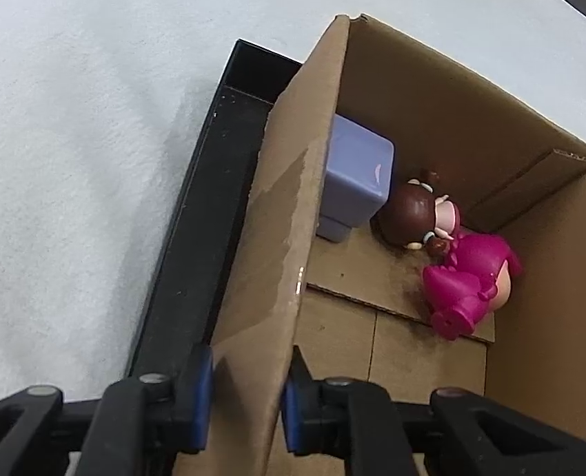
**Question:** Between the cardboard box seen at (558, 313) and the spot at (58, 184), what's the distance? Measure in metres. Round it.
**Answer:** About 0.24 m.

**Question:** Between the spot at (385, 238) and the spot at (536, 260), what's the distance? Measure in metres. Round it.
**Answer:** About 0.08 m.

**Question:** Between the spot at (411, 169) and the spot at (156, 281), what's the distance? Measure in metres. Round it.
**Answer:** About 0.14 m.

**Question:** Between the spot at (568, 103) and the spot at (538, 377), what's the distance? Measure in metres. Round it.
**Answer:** About 0.33 m.

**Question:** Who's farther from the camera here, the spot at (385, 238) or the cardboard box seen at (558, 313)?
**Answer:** The spot at (385, 238).

